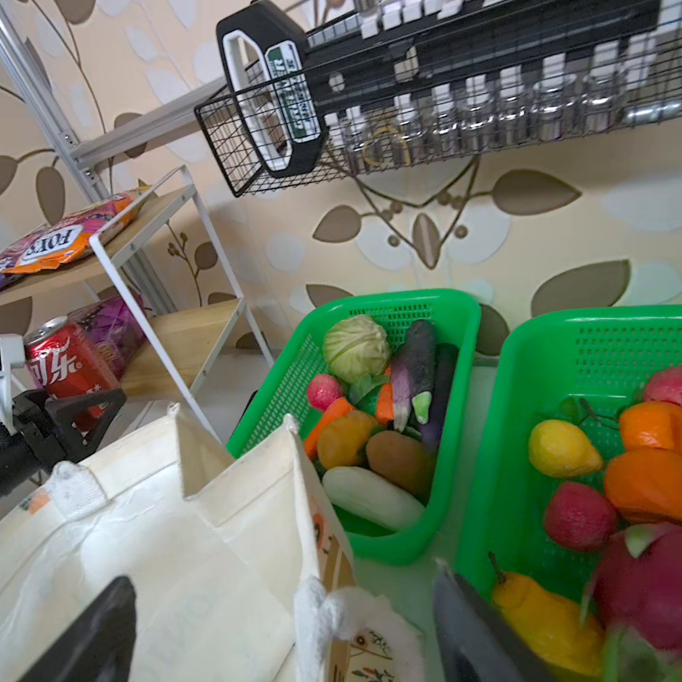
Prompt: From fingertips to the brown potato at column 400, row 460, what's the distance (cm)? Leave out the unit.
Response: 37.6

